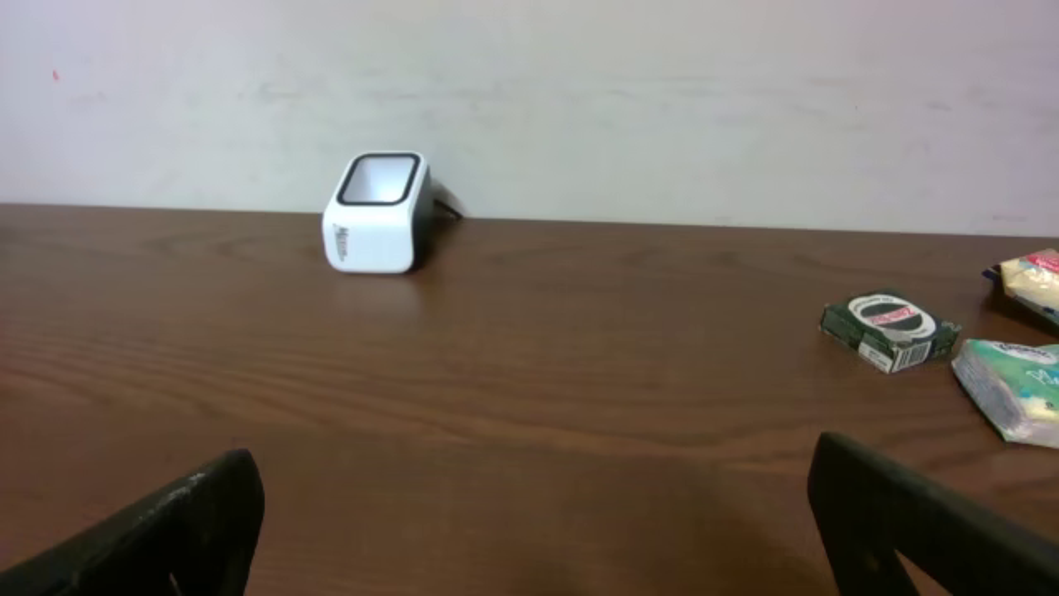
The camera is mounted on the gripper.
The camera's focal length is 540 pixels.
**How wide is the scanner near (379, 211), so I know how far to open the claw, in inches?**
Just about 4.2 in.

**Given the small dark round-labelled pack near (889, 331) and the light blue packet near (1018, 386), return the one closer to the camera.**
The nearer one is the light blue packet.

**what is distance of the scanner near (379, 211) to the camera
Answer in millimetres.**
Its depth is about 492 mm.

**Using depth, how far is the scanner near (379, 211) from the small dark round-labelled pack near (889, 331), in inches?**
About 16.6 in.

